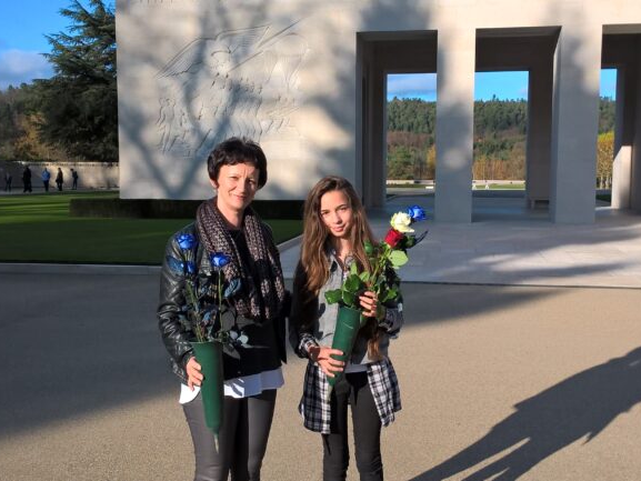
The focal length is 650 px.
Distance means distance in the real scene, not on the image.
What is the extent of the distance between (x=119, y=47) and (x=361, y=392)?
1998 cm

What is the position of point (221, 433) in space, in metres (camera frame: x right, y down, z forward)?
(-0.35, 0.69, 2.32)

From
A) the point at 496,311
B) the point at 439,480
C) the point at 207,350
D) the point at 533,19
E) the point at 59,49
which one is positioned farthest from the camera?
the point at 59,49

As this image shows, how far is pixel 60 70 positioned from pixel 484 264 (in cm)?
3733

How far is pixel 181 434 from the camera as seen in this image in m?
3.79

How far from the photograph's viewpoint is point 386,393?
2.60m

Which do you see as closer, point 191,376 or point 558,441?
point 191,376

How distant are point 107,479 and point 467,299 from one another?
5.43 meters

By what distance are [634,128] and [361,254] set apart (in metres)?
24.3

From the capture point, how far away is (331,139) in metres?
19.4

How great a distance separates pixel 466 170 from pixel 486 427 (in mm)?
15434

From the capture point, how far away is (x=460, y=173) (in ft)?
61.4

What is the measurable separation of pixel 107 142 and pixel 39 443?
4072 centimetres

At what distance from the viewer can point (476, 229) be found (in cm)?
1683

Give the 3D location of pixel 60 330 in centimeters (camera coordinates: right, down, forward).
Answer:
(-251, 87, 632)

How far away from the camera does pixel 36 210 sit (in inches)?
914

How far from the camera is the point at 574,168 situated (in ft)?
59.4

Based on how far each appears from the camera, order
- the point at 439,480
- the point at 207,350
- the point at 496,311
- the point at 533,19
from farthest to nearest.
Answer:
1. the point at 533,19
2. the point at 496,311
3. the point at 439,480
4. the point at 207,350

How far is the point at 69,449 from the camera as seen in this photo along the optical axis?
11.8 ft

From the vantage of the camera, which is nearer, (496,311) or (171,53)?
(496,311)

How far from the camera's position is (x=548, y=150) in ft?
82.5

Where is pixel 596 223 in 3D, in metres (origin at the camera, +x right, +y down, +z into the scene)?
(7.77, -0.47, 18.36)

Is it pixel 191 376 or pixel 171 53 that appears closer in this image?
pixel 191 376
